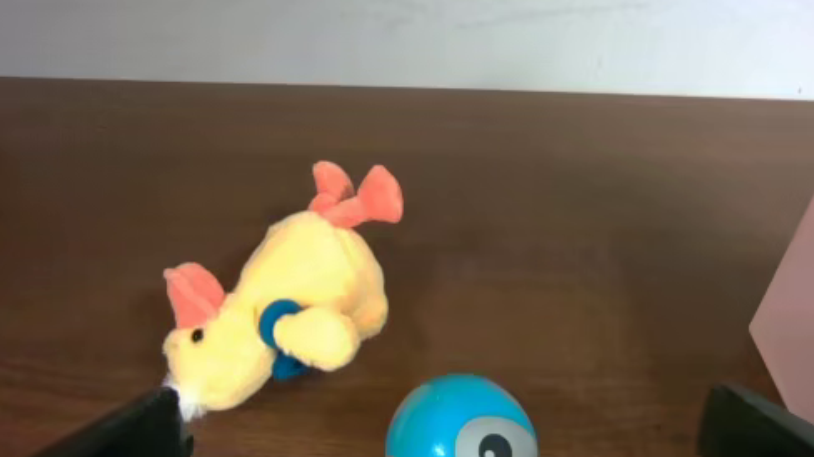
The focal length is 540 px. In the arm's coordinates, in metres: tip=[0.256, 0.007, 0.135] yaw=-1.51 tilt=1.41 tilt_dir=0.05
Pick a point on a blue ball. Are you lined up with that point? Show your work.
Blue ball: pixel (459, 454)
Where the gripper would land if lowered vertically: below the picture
Gap right in the picture ≈ 0.006 m
Gap up in the picture ≈ 0.048 m
Picture right, in the arm's axes = (cos(yaw), sin(yaw)) = (cos(-1.51), sin(-1.51)) = (0.061, -0.998)
Picture up, in the arm's axes = (-sin(yaw), cos(yaw)) = (0.998, 0.061)
Move = gap right × picture right + gap up × picture up = 0.006 × (0.061, -0.998) + 0.048 × (0.998, 0.061) = (0.048, -0.003) m
New position = tip + move = (0.256, 0.007) + (0.048, -0.003) = (0.304, 0.004) m
Length of the move = √(0.048² + (-0.003)²) = 0.048 m
Lined up (within 0.02 m)? 0.048 ≥ 0.02, so no
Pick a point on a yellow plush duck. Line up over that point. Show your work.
Yellow plush duck: pixel (304, 307)
Where the gripper would land if lowered vertically: below the picture
Gap right in the picture ≈ -0.066 m
Gap up in the picture ≈ 0.130 m
Picture right, in the arm's axes = (cos(yaw), sin(yaw)) = (cos(-1.51), sin(-1.51)) = (0.061, -0.998)
Picture up, in the arm's axes = (-sin(yaw), cos(yaw)) = (0.998, 0.061)
Move = gap right × picture right + gap up × picture up = -0.066 × (0.061, -0.998) + 0.130 × (0.998, 0.061) = (0.126, 0.074) m
New position = tip + move = (0.256, 0.007) + (0.126, 0.074) = (0.382, 0.081) m
Length of the move = √(0.126² + 0.074²) = 0.146 m
Lined up already (within 0.02 m)? 0.146 ≥ 0.02, so no
